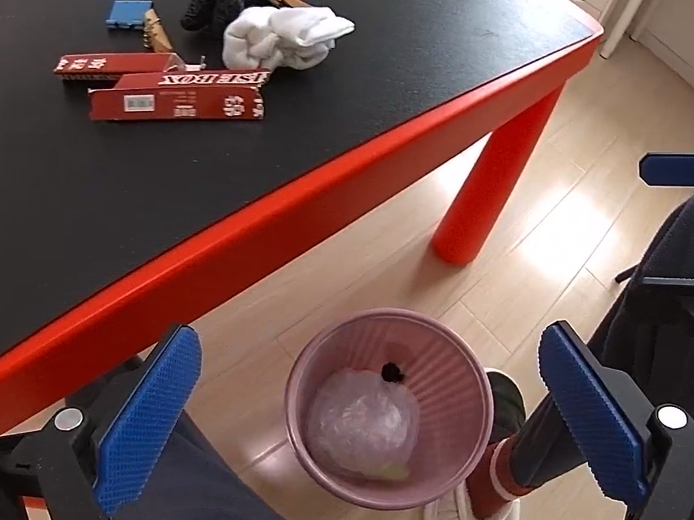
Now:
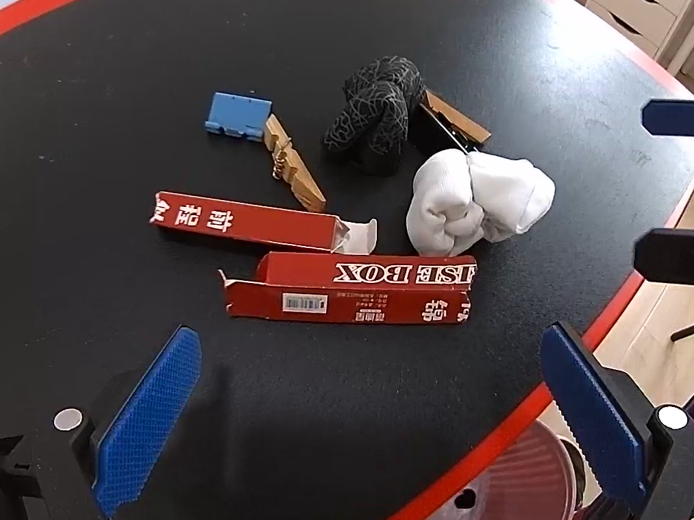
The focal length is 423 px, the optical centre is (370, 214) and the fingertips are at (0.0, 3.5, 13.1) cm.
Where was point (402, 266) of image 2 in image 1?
[210, 74]
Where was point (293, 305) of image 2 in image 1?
[132, 106]
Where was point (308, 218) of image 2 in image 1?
[155, 56]
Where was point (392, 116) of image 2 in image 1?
out of view
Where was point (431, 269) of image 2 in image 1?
[232, 75]
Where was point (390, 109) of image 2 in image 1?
out of view
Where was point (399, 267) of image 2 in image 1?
[208, 75]
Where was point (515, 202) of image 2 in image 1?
[297, 23]
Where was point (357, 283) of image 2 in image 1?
[174, 84]
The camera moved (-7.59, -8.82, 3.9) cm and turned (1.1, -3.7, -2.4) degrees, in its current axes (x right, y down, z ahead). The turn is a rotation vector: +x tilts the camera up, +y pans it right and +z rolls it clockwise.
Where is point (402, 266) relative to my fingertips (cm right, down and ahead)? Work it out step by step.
Match in image 1: (210, 74)
Lens distortion: too large to triangulate
Depth: about 15.9 cm
Right of the camera = (x - centre x) * depth / focal length = (402 - 370) * 15.9 / 423 = 1.2 cm
Down from the camera = (y - centre y) * depth / focal length = (266 - 214) * 15.9 / 423 = 2.0 cm
From the fingertips = (right, down, depth) - fingertips = (1.2, 2.0, 15.9) - (0.0, 3.5, 13.1) = (1.2, -1.5, 2.8) cm
Between the fingers? no
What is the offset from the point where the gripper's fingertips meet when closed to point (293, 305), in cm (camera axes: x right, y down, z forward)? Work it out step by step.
Match in image 1: (132, 106)
Lens distortion: too large to triangulate
Depth: about 15.0 cm
Right of the camera = (x - centre x) * depth / focal length = (293 - 370) * 15.0 / 423 = -2.7 cm
Down from the camera = (y - centre y) * depth / focal length = (305 - 214) * 15.0 / 423 = 3.2 cm
From the fingertips = (right, down, depth) - fingertips = (-2.7, 3.2, 15.0) - (0.0, 3.5, 13.1) = (-2.7, -0.3, 1.9) cm
Between the fingers? no
